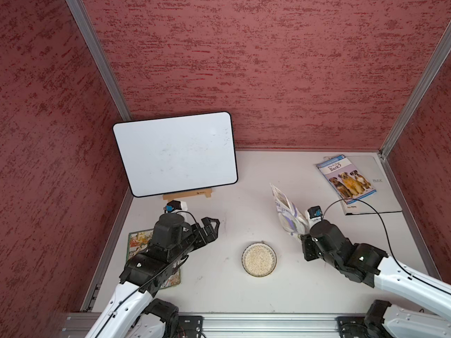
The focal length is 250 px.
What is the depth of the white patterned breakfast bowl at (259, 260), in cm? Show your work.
Opposite edges: (250, 245), (268, 275)
True size ≈ 11.4 cm
Size in pixels = sqrt((268 - 250)^2 + (275 - 245)^2) = 35 px
Depth = focal length * true size / size in pixels = 250 * 11.4 / 35 = 81.4 cm
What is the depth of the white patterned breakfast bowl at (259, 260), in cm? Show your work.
Opposite edges: (244, 269), (274, 251)
True size ≈ 11.7 cm
Size in pixels = sqrt((274 - 244)^2 + (269 - 251)^2) = 35 px
Depth = focal length * true size / size in pixels = 250 * 11.7 / 35 = 83.6 cm
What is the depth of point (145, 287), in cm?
49.7
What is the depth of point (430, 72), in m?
0.94
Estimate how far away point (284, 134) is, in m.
1.20
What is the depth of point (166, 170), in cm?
96.9
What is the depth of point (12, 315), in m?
0.59
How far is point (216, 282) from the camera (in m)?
0.84
